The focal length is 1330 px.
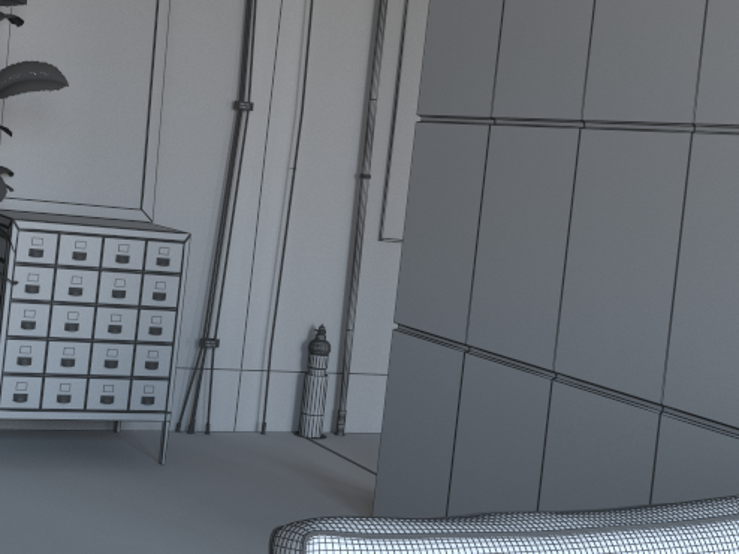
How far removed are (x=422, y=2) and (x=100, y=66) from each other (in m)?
1.84

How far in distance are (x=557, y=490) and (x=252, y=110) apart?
9.49 ft

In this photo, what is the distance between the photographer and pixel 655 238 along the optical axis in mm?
4000

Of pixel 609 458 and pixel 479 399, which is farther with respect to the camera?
pixel 479 399

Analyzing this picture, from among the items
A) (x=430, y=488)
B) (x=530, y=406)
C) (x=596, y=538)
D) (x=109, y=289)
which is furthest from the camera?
(x=109, y=289)

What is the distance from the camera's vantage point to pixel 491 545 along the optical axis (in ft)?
6.10

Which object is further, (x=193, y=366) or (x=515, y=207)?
(x=193, y=366)

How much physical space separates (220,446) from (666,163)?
10.1ft

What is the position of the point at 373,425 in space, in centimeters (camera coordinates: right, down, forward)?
(2, 79, 715)

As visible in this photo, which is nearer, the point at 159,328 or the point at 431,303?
the point at 431,303

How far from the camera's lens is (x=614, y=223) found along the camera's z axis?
4.16m

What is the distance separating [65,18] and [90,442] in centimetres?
195

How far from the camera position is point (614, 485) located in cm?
411

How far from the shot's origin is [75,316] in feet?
18.3

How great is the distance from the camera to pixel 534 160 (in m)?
4.53

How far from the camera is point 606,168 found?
421 cm

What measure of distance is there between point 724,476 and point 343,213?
11.4 ft

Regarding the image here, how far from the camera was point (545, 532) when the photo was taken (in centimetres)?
192

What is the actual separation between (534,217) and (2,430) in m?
2.92

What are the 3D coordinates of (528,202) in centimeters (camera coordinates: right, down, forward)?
(54, -25, 455)

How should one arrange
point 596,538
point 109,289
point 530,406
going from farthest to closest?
point 109,289 > point 530,406 > point 596,538

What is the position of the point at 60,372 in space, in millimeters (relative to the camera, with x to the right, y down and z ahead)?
(-1301, 400, 5563)

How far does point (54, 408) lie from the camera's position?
18.3 ft
